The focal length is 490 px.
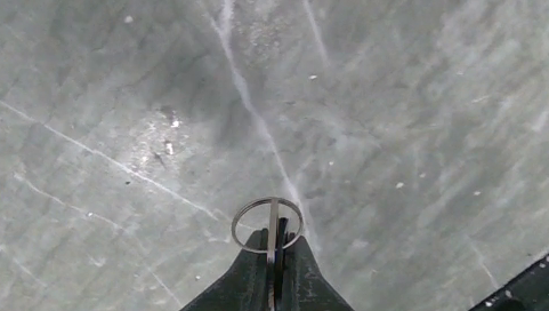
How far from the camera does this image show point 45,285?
19.1 cm

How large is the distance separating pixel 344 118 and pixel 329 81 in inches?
0.67

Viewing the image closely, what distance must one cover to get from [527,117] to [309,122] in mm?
101

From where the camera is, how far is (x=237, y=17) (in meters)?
0.157

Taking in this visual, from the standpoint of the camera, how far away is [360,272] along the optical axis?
0.770 feet

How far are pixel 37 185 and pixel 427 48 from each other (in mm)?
144

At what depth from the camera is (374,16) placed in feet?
0.550

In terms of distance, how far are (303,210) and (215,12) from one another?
3.50 inches

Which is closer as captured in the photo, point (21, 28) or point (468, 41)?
point (21, 28)

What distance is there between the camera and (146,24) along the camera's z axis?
0.151 meters

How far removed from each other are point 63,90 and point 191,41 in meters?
0.042

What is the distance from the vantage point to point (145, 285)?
204 millimetres

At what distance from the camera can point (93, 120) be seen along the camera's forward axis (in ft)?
0.533

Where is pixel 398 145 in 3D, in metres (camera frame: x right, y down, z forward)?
(0.051, -0.004, 0.200)

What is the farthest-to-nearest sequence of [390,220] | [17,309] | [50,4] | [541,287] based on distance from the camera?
[541,287] → [390,220] → [17,309] → [50,4]

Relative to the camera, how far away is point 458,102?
19.6 cm

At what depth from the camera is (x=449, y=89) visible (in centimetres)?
19.1

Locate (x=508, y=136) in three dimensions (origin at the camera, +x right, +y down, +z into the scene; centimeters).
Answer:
(10.4, -0.8, 21.3)

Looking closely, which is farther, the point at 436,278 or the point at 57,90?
the point at 436,278

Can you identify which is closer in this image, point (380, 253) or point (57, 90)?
point (57, 90)

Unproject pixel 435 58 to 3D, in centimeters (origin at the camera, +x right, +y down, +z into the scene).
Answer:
(6.0, -3.6, 18.2)

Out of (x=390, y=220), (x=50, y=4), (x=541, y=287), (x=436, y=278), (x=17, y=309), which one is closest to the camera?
(x=50, y=4)

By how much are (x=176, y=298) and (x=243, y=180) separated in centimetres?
6.5
